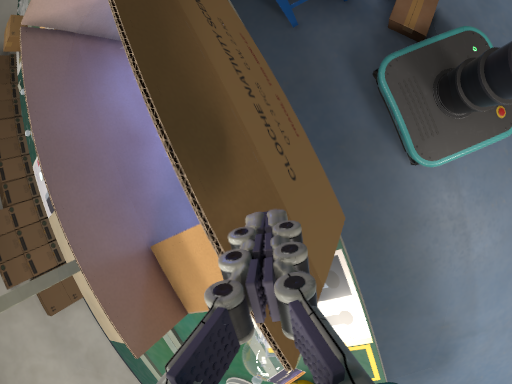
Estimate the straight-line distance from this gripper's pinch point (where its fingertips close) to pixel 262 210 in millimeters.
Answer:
96

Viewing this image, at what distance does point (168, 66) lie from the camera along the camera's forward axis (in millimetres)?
201

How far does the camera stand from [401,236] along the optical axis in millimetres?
1166

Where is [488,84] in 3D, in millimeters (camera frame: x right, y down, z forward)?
(541, -250, 394)

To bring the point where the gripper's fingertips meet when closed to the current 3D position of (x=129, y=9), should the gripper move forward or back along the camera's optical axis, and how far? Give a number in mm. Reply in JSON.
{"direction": "forward", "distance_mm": 32}

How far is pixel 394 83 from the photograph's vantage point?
825mm

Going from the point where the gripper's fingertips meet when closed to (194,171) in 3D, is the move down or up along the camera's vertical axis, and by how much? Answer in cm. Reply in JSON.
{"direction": "up", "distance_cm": 4.2}

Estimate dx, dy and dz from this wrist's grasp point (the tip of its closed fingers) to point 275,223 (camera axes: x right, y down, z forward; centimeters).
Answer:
(0.4, -1.0, -0.9)

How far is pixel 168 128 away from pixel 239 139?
0.101 metres

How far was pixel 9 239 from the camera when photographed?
1.929 meters

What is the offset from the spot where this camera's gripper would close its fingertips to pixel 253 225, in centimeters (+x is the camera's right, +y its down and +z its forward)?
(-0.8, -0.9, -0.6)

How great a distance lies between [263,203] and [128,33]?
0.650ft

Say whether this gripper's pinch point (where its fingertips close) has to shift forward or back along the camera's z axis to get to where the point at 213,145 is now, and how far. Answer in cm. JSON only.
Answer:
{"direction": "forward", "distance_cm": 6.7}

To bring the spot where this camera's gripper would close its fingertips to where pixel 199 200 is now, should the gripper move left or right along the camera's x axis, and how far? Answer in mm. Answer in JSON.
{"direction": "left", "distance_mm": 45}

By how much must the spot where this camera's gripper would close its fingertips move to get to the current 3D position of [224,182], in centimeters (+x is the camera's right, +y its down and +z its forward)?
(-3.2, -3.5, 5.9)

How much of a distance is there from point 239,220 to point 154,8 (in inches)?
9.58

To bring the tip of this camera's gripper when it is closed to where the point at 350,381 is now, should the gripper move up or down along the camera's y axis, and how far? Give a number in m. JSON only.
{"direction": "down", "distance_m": 0.021}

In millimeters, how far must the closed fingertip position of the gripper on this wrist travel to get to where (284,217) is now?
16

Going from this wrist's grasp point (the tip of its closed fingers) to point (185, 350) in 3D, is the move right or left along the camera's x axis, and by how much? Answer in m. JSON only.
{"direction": "left", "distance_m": 0.028}

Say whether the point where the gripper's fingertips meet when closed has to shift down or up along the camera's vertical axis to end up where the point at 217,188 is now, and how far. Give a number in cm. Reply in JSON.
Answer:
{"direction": "up", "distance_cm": 3.0}
